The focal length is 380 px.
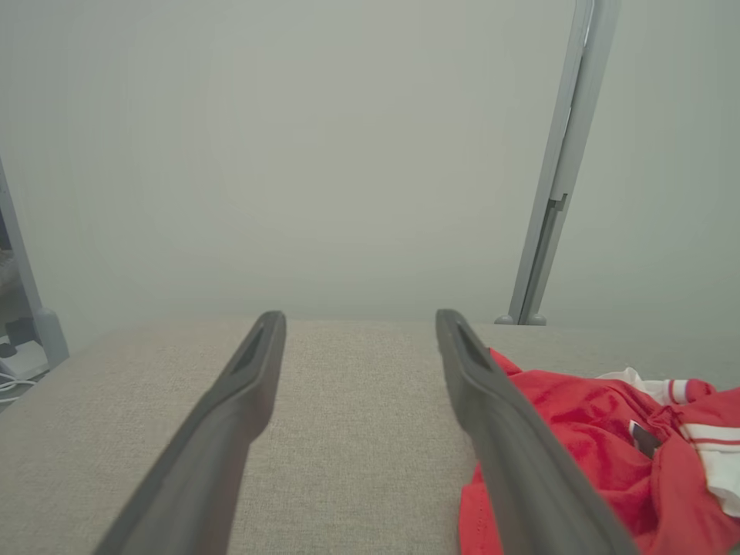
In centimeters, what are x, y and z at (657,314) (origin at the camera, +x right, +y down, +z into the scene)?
(64.9, 8.3, 83.8)

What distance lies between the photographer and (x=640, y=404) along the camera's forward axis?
0.303 m

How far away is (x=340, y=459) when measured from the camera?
0.273 metres

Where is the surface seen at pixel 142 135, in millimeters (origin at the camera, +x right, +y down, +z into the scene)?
(-386, -242, 642)

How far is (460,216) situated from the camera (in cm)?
73.3

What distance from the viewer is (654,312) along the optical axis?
2.742ft

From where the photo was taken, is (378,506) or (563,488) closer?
(563,488)

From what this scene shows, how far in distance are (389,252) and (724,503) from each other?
0.594 m

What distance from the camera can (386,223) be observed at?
72.8 cm

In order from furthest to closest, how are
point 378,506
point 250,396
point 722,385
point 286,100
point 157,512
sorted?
point 286,100
point 722,385
point 378,506
point 250,396
point 157,512

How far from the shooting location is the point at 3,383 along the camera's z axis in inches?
33.89

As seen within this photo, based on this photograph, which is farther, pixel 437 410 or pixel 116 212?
pixel 116 212

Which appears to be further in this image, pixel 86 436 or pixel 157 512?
pixel 86 436

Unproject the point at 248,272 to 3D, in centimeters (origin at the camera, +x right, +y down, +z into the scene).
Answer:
(-24.0, -0.9, 74.6)

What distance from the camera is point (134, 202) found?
2.237 ft

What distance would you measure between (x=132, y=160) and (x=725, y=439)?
84.1cm

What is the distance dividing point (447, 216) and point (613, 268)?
383 mm

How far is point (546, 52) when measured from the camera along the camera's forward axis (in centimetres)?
63.9

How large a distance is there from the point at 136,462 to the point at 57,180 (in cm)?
63.0

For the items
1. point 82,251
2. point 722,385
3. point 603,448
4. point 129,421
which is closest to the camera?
point 603,448

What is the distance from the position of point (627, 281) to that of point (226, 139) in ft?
2.789

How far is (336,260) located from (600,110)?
552 mm

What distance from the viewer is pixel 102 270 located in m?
0.725
